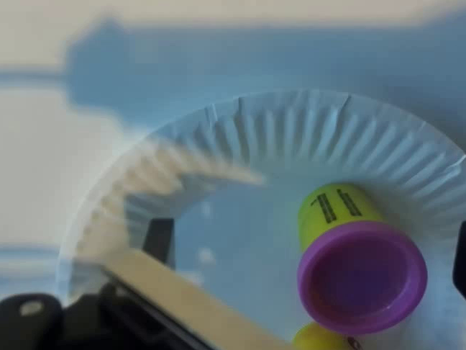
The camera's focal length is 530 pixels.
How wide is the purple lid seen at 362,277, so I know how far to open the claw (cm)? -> Probably around 5.0cm.
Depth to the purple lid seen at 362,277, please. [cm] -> Roughly 21.2cm from the viewpoint.
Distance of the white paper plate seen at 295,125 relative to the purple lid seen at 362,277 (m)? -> roughly 0.069m
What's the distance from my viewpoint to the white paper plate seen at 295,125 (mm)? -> 228mm or so.
